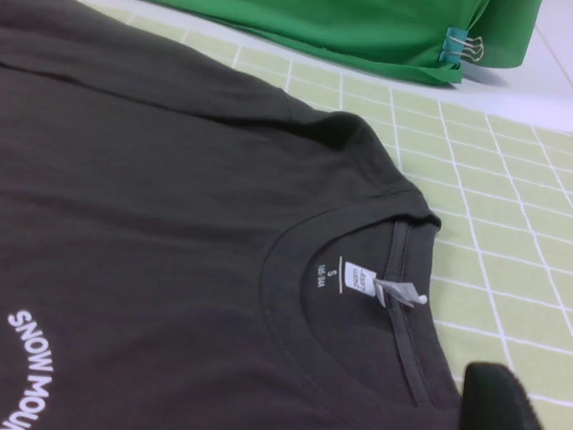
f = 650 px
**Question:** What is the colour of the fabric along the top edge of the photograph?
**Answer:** The fabric along the top edge is green.

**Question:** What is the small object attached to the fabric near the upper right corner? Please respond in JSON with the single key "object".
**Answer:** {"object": "binder clip"}

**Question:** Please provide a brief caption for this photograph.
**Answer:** Dark shirt on a gridded surface

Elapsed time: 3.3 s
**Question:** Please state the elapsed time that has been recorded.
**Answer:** 3.3 s

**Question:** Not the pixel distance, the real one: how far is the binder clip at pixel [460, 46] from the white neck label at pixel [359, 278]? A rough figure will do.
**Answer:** Measured point to point, the binder clip at pixel [460, 46] and the white neck label at pixel [359, 278] are 381 millimeters apart.

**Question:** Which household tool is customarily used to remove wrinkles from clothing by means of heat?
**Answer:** An iron

